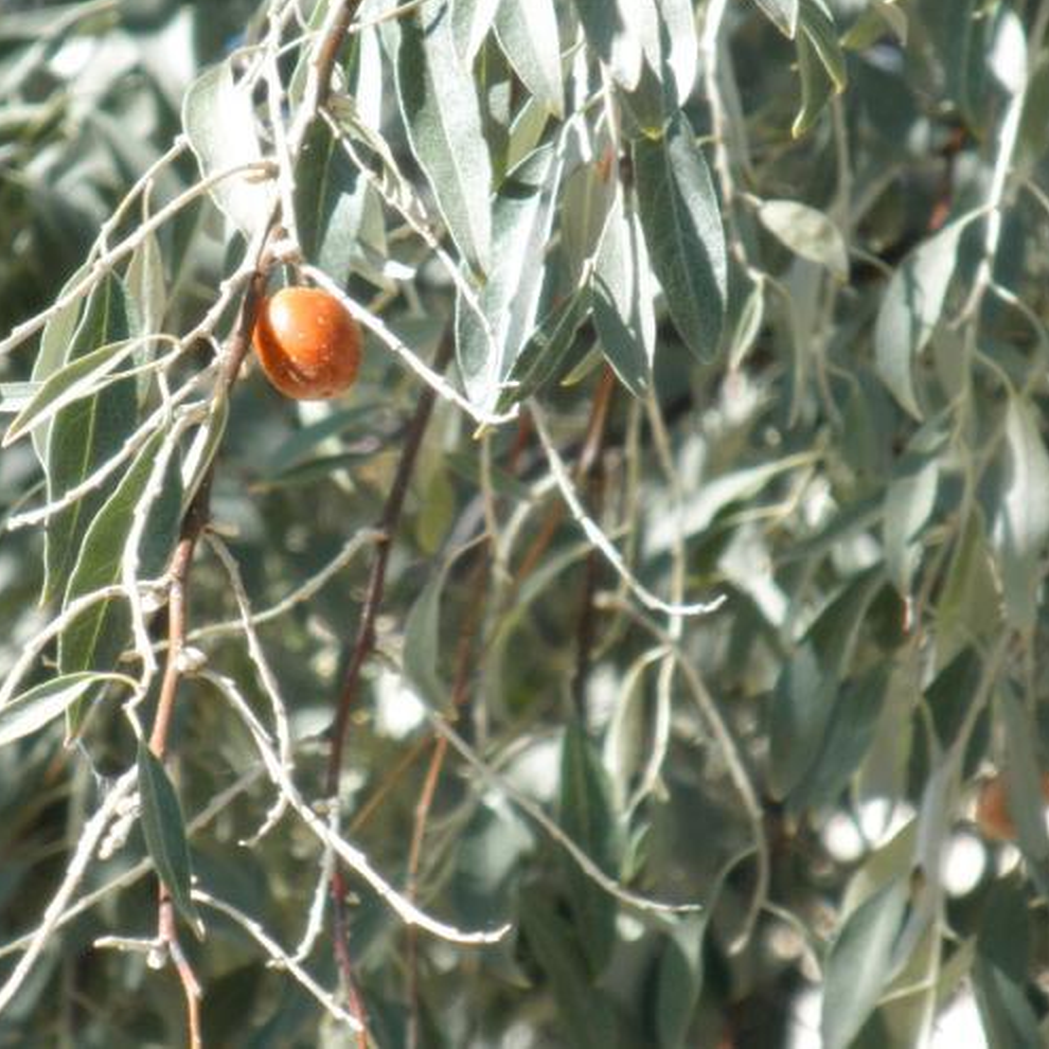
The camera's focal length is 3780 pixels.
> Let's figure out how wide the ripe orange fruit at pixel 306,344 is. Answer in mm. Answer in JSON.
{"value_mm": 14}
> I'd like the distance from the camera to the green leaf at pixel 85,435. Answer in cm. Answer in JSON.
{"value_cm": 51.4}
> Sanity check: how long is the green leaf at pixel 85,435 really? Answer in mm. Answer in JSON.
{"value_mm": 45}
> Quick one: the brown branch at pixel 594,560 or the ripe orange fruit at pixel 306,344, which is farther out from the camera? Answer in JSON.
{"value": "brown branch"}
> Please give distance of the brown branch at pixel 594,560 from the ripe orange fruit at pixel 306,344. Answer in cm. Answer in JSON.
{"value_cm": 22.5}
